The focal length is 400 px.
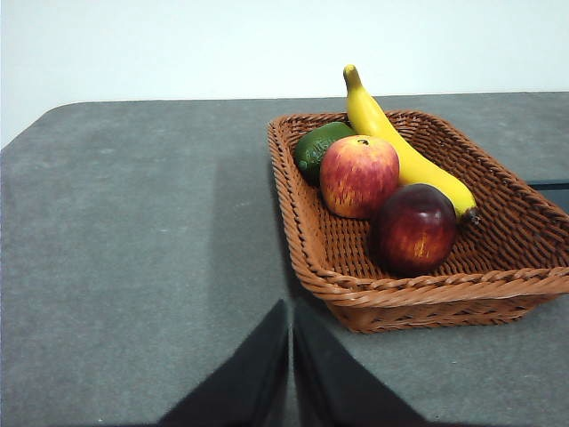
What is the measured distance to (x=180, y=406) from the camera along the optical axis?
0.235ft

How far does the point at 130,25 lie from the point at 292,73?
0.269m

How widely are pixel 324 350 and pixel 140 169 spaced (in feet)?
1.419

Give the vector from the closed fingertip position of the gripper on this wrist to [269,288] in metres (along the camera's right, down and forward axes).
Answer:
(-0.017, 0.027, 0.182)

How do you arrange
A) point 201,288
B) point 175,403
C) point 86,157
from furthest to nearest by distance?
point 86,157 → point 201,288 → point 175,403

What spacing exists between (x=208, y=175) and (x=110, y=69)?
34.4 centimetres

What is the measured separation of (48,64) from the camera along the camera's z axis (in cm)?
64.7

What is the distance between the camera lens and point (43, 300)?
291 millimetres

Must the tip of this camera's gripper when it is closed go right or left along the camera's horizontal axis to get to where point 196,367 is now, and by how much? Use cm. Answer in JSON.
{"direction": "left", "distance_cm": 5.9}

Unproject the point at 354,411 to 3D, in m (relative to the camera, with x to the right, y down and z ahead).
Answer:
(0.011, 0.034, 0.069)

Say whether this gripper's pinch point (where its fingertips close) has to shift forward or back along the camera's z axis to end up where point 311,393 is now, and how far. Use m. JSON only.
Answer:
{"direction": "back", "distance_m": 0.035}

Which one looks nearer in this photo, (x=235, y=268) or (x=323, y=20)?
(x=235, y=268)

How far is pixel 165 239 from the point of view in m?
0.356

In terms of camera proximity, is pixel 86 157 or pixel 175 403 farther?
pixel 86 157

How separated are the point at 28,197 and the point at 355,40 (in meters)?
0.545

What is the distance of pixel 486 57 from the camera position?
740 millimetres

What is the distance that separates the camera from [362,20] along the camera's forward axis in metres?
0.676

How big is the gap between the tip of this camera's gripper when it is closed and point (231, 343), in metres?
0.153

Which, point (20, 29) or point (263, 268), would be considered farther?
point (20, 29)

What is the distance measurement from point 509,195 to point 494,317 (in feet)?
0.354

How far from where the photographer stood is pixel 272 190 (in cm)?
43.5

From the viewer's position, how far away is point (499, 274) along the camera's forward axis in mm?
228

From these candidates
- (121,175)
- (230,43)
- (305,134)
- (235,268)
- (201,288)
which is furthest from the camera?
(230,43)

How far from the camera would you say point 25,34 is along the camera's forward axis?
0.619 metres

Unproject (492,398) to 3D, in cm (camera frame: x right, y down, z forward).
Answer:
(11.5, 10.5, 23.2)

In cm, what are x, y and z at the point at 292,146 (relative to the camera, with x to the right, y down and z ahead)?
(0.2, -7.4, 43.9)

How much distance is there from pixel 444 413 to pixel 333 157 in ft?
0.674
